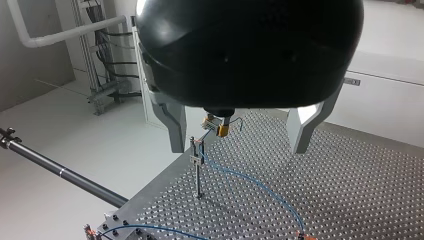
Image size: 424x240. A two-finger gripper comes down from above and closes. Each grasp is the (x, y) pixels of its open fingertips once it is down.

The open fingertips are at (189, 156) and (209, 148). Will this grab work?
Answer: Yes

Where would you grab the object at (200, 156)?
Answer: [[186, 151], [208, 150]]

